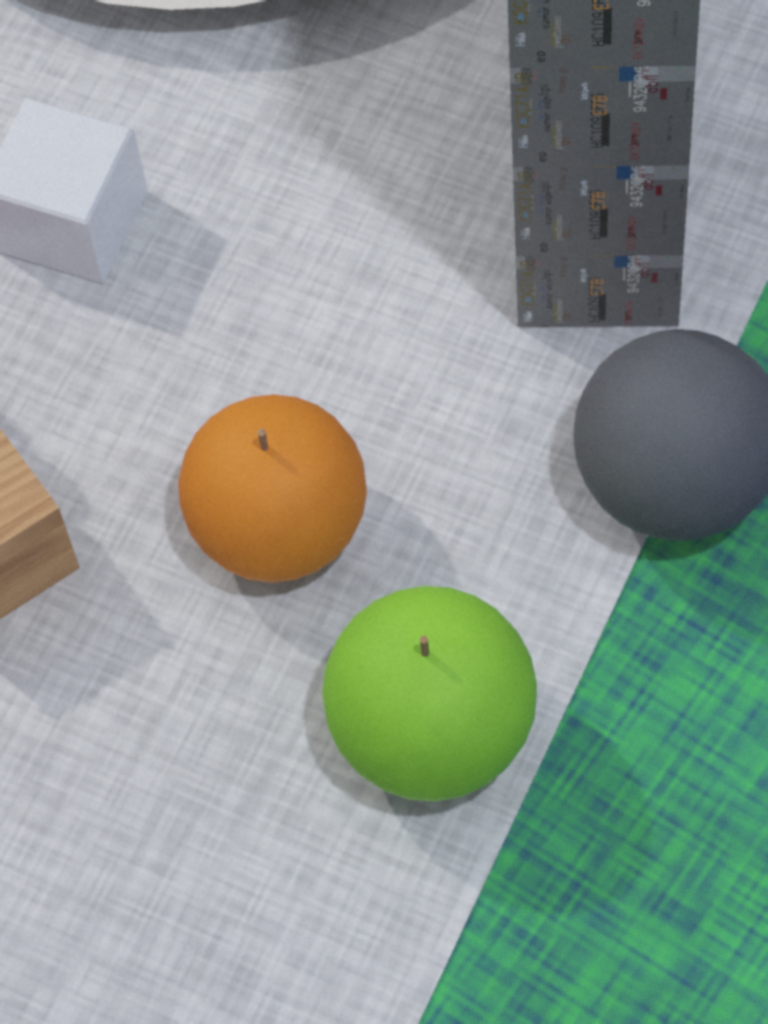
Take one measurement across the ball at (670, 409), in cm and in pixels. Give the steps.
Actual span ≈ 6.5 cm
Edge pixels: (670, 330), (670, 539)
Span in pixels = 539 − 330 = 209 px
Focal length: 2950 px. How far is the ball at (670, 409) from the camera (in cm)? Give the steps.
Distance = focal length × actual span / span in pixels = 2950 × 6.5 / 209 = 91.7 cm
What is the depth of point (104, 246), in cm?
99.4
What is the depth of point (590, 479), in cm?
92.0
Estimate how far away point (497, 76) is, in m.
1.03
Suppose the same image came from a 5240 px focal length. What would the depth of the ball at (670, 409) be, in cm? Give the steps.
Distance = focal length × actual span / span in pixels = 5240 × 6.5 / 209 = 163.0 cm
